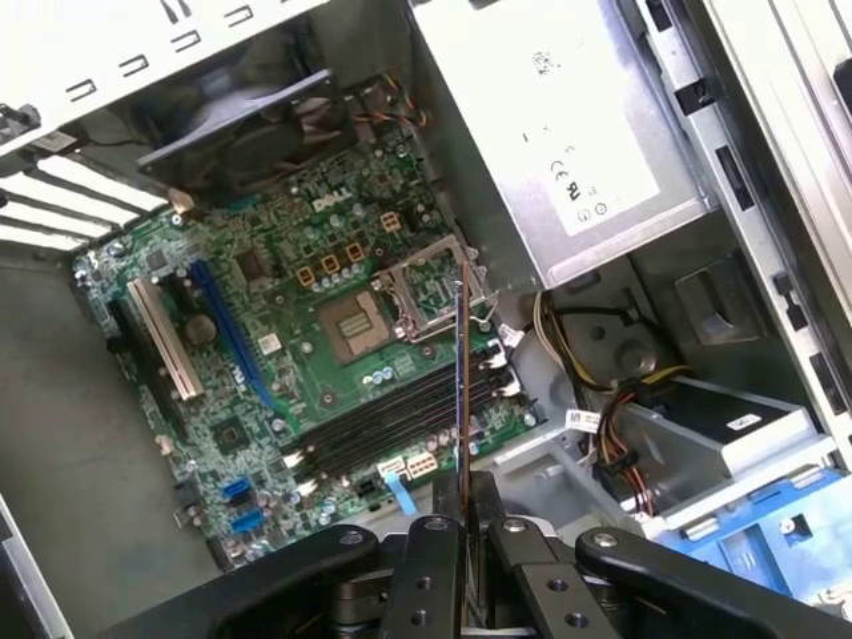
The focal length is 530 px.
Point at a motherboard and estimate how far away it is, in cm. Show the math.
Pixel: (276, 325)
Opposite edges: (146, 418), (482, 279)
Size in the image = sqrt((482 - 146)^2 + (418 - 279)^2) = 364 px
True size ≈ 24.9 cm
Depth = focal length * true size / size in the image = 530 * 24.9 / 364 = 36.3 cm
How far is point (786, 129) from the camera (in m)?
0.202
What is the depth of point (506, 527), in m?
0.118
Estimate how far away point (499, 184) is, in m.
0.217
